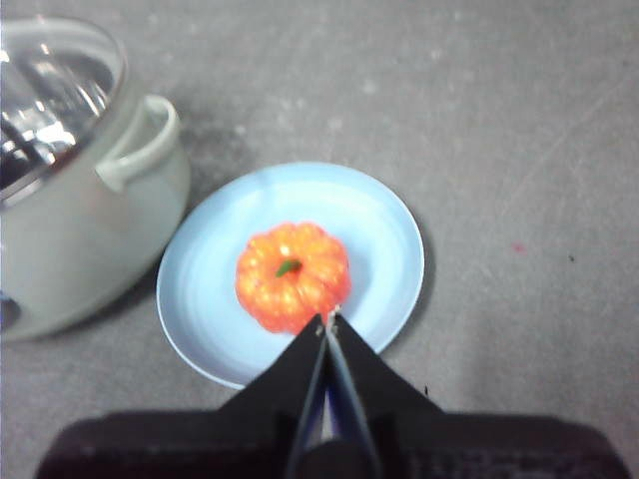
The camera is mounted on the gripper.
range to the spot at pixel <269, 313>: 29.0 centimetres
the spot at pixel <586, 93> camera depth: 43.0 centimetres
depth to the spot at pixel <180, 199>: 36.6 centimetres
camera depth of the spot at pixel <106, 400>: 31.8 centimetres
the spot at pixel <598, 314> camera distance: 30.6 centimetres
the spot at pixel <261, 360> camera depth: 31.5 centimetres
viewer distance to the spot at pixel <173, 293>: 34.4 centimetres
